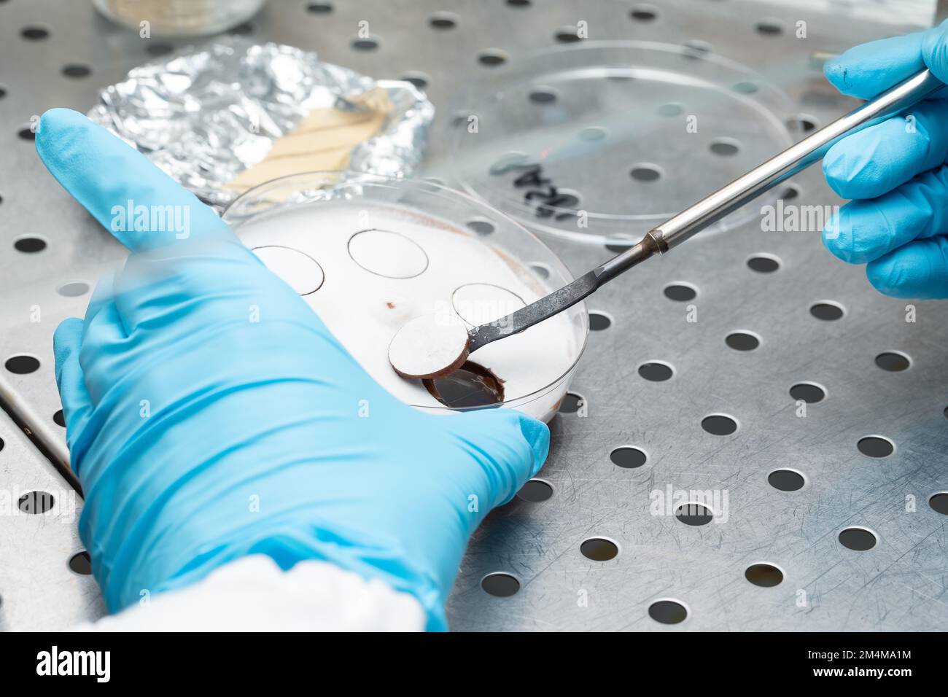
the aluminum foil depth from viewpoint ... 52 centimetres.
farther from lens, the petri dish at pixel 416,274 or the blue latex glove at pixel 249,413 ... The petri dish.
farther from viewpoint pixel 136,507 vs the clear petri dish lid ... The clear petri dish lid.
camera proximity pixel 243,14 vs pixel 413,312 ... Pixel 413,312.
